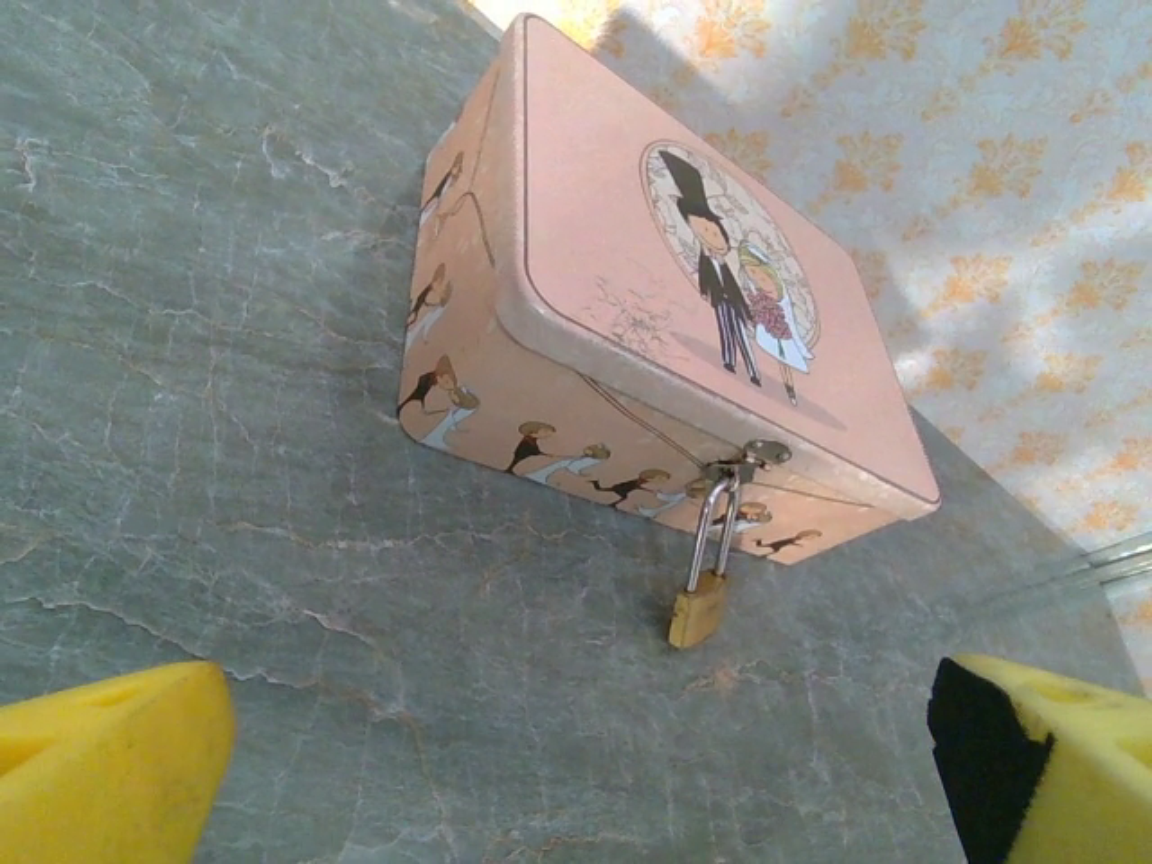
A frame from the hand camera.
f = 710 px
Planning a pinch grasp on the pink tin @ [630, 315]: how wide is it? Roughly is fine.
26cm
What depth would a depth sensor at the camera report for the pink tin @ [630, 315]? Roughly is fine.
24cm
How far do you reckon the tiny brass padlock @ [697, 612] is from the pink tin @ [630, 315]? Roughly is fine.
13cm
